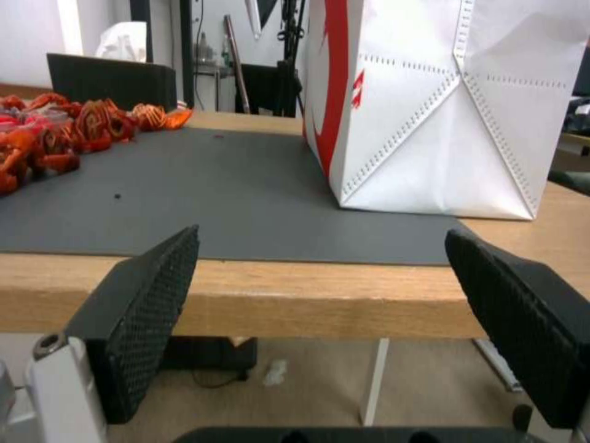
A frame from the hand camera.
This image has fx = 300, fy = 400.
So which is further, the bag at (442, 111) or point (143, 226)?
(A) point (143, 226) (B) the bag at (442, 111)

B

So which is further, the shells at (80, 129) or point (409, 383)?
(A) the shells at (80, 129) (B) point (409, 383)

B

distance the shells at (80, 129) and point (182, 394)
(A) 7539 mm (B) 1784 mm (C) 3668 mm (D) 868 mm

D

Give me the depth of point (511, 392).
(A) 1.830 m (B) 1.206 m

B

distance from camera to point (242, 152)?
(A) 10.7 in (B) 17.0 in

B

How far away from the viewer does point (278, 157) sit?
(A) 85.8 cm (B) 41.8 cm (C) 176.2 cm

B

